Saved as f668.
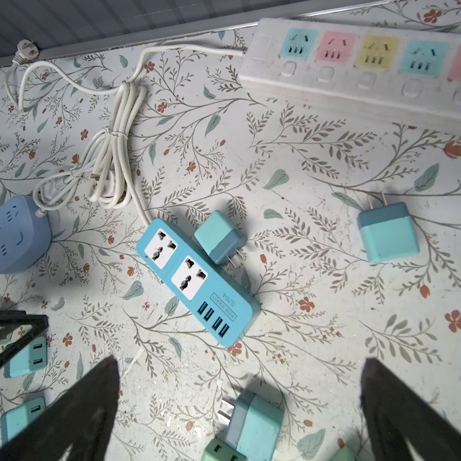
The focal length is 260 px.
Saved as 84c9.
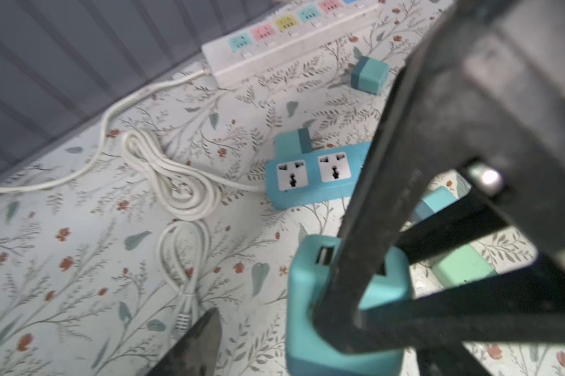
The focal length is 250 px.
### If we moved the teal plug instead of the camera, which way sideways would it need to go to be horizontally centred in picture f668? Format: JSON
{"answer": "right"}

